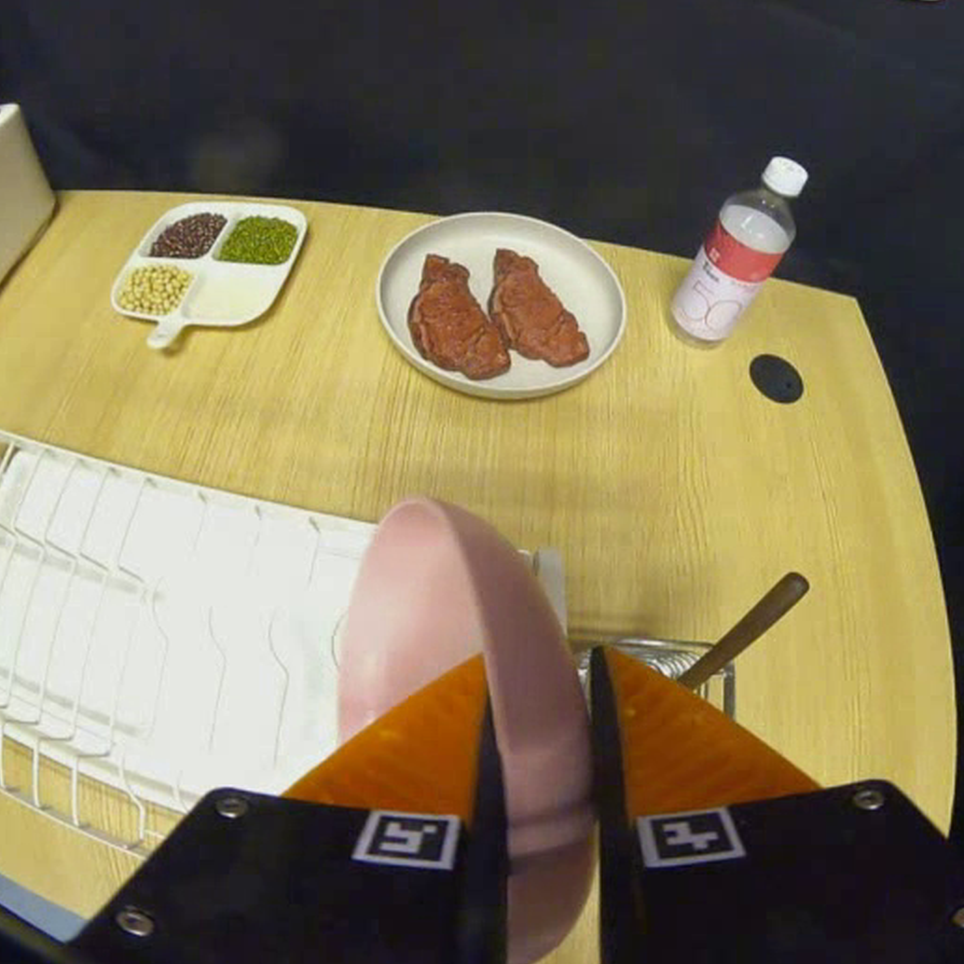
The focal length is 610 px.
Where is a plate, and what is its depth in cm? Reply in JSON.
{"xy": [465, 235], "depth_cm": 49.4}
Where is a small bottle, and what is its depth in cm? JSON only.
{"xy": [746, 245], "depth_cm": 38.8}
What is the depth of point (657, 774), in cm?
8.4
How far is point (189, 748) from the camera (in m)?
0.246
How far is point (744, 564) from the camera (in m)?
0.378
